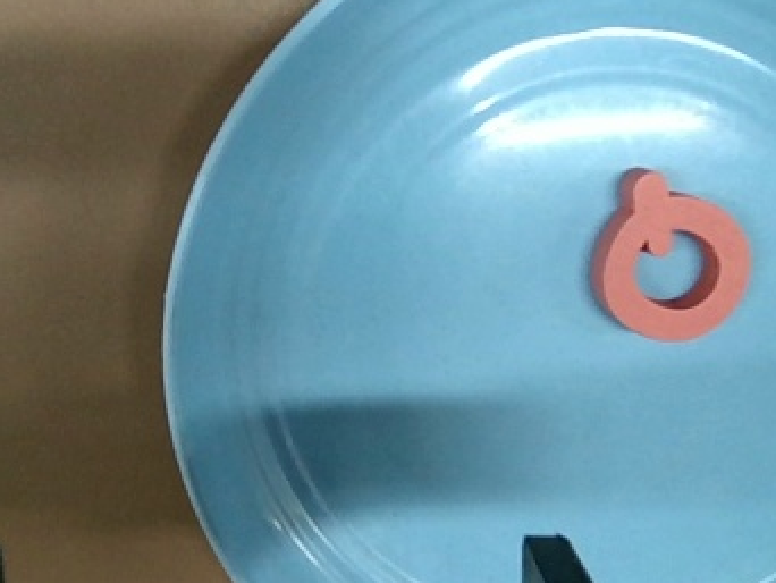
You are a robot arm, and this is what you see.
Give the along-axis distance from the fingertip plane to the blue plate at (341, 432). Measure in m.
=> 0.042 metres
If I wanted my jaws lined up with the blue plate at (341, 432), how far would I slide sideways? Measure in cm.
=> Right 1.6 centimetres
